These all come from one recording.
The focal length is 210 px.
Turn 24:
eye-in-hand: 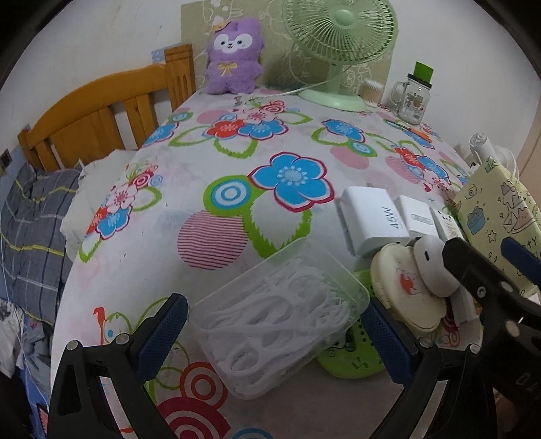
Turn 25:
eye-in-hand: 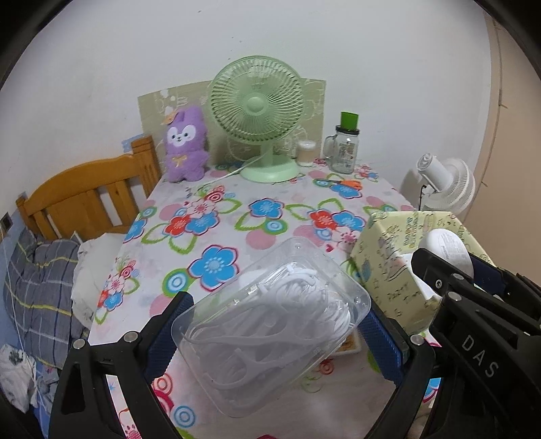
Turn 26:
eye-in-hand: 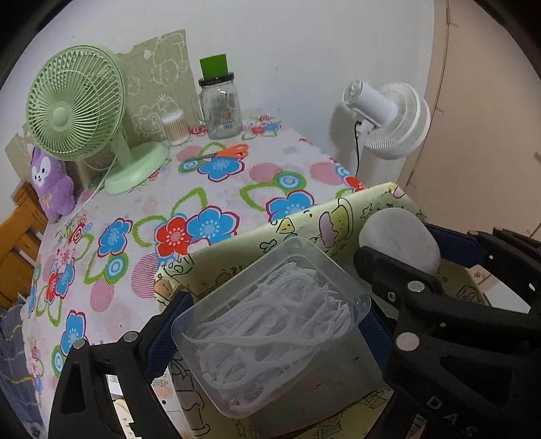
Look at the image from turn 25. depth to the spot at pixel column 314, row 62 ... 468 mm
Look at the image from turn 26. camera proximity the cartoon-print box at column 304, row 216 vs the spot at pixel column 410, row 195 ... the cartoon-print box at column 304, row 216
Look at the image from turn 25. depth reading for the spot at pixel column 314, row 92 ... 541 mm
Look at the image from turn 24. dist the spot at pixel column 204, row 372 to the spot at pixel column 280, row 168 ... 200 mm
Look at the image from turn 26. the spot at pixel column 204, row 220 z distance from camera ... 270 mm
